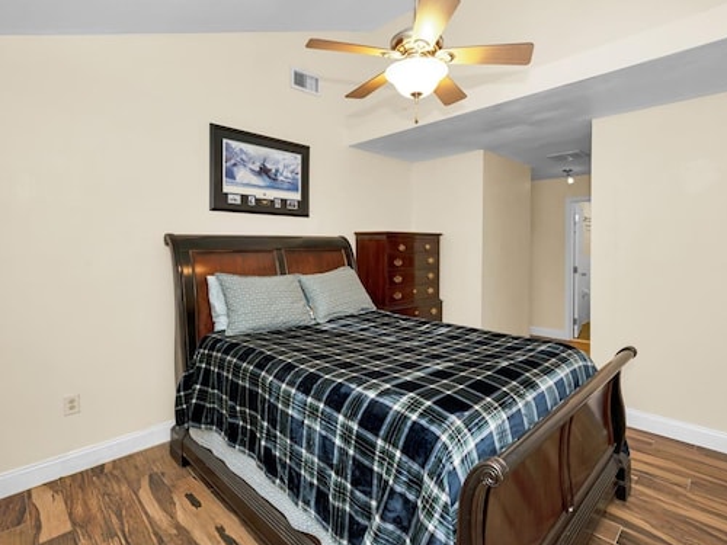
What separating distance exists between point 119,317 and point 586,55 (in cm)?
337

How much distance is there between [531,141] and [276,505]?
3.61m

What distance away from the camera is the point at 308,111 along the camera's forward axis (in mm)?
3535

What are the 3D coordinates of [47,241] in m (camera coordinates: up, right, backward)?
(0.18, -1.78, -2.32)

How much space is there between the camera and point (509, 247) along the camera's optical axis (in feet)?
15.0

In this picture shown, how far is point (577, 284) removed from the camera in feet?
17.5

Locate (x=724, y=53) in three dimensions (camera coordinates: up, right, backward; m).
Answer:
(1.19, 1.95, -1.98)

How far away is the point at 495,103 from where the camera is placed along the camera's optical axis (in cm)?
278

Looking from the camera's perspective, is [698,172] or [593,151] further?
[593,151]

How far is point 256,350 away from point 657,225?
2891 millimetres

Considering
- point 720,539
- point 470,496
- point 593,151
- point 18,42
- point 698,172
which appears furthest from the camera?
point 593,151

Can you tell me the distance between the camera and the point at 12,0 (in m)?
1.85

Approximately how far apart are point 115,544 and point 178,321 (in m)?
1.21

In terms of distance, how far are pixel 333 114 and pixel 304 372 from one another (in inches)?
110

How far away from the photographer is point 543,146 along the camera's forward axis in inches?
151

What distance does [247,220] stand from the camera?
126 inches

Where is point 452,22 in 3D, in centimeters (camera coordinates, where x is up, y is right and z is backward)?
(208, 75, -316)

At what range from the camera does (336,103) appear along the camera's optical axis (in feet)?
12.3

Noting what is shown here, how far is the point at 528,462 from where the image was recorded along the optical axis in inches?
51.7

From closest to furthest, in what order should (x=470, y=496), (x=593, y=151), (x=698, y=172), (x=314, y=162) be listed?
(x=470, y=496) < (x=698, y=172) < (x=593, y=151) < (x=314, y=162)

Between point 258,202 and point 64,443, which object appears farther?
point 258,202

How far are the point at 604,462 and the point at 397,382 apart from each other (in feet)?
3.94

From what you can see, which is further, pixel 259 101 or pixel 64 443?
pixel 259 101
